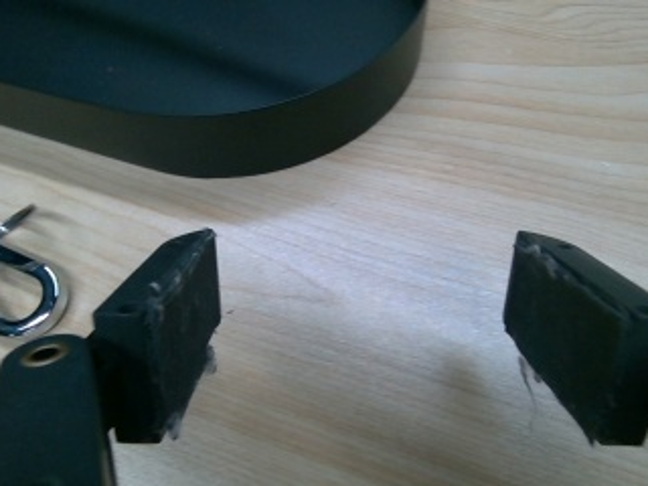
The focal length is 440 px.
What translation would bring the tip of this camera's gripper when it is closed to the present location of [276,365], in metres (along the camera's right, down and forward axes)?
(-0.023, 0.028, 0.010)

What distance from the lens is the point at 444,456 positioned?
0.360ft

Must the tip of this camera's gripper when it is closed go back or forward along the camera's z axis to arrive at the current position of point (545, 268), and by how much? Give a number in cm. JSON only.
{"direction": "back", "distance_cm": 3.0}

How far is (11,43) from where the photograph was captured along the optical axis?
20.0 centimetres

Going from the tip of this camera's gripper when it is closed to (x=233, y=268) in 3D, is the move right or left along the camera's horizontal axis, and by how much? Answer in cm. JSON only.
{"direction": "left", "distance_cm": 3.8}

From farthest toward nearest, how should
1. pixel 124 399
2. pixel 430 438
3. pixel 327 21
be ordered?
1. pixel 327 21
2. pixel 430 438
3. pixel 124 399

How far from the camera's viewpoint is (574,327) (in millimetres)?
74

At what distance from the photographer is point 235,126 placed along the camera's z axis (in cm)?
13.2

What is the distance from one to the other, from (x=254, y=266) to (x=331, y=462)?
60 millimetres

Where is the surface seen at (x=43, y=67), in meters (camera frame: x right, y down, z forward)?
(-0.121, -0.076, 0.190)

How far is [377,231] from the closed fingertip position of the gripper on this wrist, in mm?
32

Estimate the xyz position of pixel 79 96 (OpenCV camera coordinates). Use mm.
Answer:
(-100, -60, 180)

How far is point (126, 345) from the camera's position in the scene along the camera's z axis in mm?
67

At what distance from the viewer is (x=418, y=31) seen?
0.510 ft

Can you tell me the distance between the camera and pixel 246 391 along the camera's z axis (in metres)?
0.12

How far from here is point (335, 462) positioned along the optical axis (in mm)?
110

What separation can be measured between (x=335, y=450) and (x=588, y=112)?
147 millimetres

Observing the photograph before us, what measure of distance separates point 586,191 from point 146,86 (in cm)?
17.1

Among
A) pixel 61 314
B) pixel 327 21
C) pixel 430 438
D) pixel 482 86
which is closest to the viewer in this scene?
pixel 430 438

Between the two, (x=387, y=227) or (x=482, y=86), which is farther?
(x=482, y=86)

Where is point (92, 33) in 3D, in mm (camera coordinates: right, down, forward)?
(-106, -96, 200)

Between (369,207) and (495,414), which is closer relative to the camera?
(495,414)

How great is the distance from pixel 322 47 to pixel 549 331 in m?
0.15

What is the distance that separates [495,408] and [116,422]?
91 millimetres

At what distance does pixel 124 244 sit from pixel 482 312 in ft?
0.38

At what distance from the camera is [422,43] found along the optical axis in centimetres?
17.0

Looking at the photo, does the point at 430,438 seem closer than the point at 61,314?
Yes
